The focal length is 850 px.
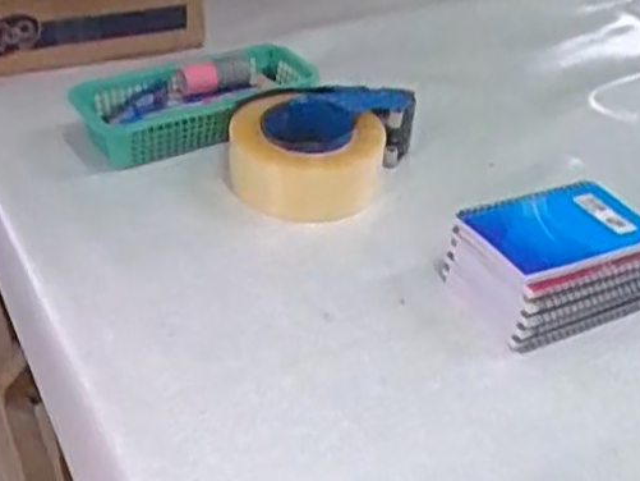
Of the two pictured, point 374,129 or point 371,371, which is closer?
point 371,371

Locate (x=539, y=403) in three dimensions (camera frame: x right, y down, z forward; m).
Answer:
(0.136, 0.101, 0.533)

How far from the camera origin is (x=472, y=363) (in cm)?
56.0

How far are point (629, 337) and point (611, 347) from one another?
0.060ft

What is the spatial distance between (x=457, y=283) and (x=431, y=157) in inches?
6.71

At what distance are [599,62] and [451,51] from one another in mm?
160

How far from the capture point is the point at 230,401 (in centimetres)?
51.1

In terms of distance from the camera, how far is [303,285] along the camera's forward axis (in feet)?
1.978

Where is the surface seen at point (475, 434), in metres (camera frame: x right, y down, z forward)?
(0.093, 0.116, 0.512)

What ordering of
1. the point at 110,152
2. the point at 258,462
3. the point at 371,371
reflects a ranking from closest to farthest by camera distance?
1. the point at 258,462
2. the point at 371,371
3. the point at 110,152

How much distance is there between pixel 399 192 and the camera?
0.698 meters

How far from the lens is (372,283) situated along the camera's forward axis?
0.608 metres

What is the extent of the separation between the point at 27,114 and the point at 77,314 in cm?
22.6

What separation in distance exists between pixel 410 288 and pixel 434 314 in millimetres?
26

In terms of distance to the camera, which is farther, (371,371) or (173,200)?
(173,200)

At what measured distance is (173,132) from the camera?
66.8 cm

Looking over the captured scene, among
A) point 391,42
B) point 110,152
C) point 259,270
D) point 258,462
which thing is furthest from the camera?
point 391,42

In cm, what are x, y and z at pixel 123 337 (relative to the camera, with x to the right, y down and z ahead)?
(-13.1, 6.4, 55.8)

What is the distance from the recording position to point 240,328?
0.558m

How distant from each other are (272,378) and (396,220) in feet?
0.661

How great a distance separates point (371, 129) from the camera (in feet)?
2.162

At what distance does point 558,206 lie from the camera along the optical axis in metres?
0.606

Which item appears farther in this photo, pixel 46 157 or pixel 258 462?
pixel 46 157
